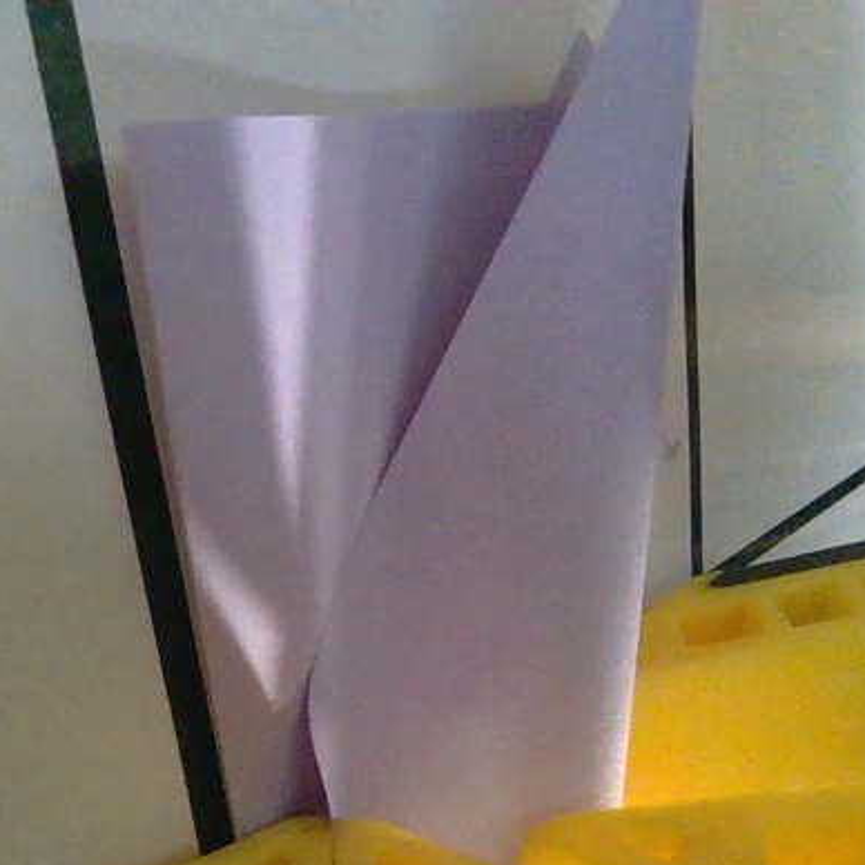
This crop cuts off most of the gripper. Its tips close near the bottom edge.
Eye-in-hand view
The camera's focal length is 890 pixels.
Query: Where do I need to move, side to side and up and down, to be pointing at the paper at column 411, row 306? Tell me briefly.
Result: Slide 9 millimetres right and 53 millimetres up.
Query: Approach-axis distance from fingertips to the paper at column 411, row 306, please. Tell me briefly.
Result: 28 millimetres ahead.
